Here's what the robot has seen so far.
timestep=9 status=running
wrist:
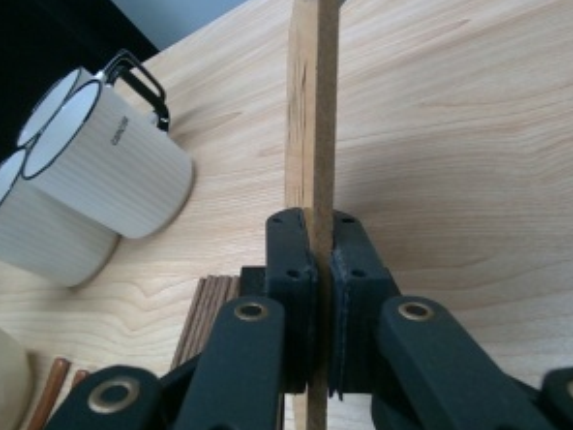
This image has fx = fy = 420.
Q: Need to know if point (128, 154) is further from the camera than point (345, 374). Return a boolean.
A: true
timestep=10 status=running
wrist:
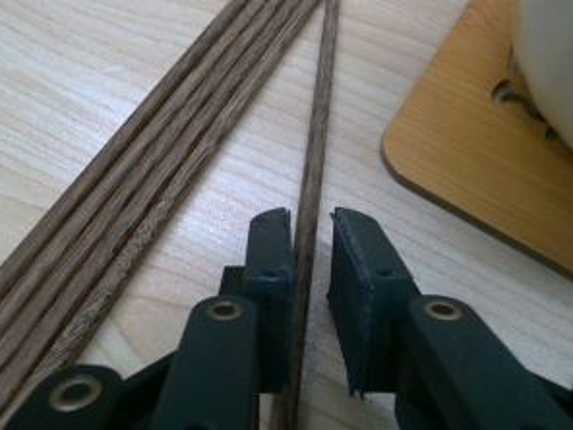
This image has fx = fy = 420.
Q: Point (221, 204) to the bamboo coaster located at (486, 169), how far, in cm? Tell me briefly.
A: Just about 7.8 centimeters.
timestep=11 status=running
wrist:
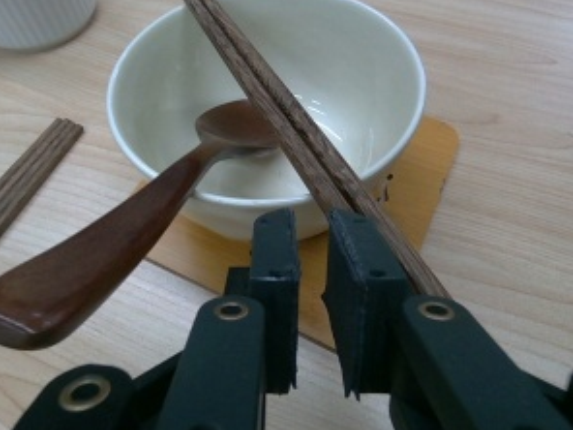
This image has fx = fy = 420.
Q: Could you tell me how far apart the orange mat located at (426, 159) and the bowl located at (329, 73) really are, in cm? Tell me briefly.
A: Around 6.7 centimeters, point to point.
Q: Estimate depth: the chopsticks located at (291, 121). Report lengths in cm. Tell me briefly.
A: Approximately 13.3 centimeters.
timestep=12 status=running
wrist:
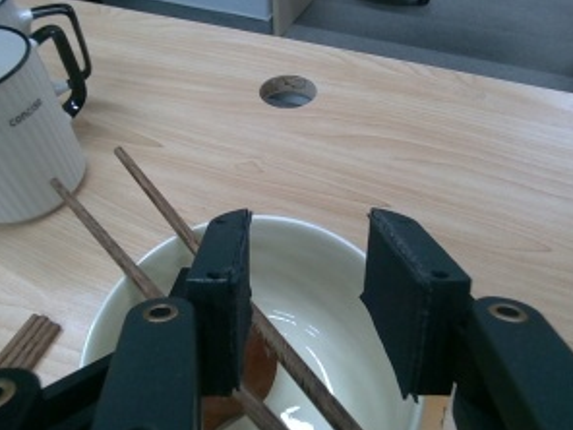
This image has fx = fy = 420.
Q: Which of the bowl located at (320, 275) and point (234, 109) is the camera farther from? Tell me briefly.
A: Farther: point (234, 109)
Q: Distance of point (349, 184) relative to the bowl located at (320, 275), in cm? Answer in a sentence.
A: I get 11.7 centimeters.
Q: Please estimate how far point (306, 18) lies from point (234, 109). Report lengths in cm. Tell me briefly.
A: About 153.0 centimeters apart.
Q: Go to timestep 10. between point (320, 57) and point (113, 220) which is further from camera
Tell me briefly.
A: Farther: point (320, 57)
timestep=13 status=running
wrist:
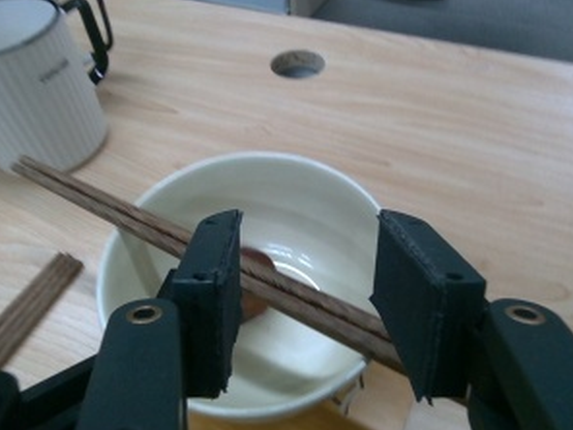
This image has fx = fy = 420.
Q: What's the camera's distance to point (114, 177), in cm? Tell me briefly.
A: Around 29.8 centimeters.
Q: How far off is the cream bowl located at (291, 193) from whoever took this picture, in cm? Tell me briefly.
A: Roughly 21.1 centimeters from the viewpoint.
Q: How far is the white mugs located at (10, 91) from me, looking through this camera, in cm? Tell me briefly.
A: Roughly 24.3 centimeters from the viewpoint.
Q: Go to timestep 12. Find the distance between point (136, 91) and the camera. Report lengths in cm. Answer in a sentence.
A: It's roughly 36.9 centimeters from the lens.
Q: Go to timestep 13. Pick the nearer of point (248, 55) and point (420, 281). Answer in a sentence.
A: The nearer one is point (420, 281).
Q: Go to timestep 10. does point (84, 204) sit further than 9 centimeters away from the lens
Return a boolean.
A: true
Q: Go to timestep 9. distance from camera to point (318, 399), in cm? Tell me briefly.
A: Depth: 8.5 centimeters.
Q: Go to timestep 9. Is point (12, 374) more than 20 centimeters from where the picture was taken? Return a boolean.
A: true
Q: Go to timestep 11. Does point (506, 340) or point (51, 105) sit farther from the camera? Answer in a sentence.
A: It's point (51, 105).
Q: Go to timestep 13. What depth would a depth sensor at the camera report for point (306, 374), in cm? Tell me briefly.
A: Roughly 20.4 centimeters.
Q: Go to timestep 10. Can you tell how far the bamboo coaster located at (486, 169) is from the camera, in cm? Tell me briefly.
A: 12.4 centimeters from the camera.
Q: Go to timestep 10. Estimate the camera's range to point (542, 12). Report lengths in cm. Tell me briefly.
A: 9.5 centimeters.
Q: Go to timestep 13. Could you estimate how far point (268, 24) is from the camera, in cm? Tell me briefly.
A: About 43.8 centimeters.
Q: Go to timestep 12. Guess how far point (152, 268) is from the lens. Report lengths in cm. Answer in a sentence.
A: That's 17.5 centimeters.
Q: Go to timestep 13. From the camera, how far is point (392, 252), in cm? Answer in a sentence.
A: Point (392, 252) sits about 9.2 centimeters away.
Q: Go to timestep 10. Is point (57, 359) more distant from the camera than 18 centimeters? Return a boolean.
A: false
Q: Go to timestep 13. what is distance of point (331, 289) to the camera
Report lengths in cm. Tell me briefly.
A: Estimated at 21.4 centimeters.
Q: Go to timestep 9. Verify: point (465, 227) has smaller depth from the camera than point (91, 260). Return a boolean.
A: true
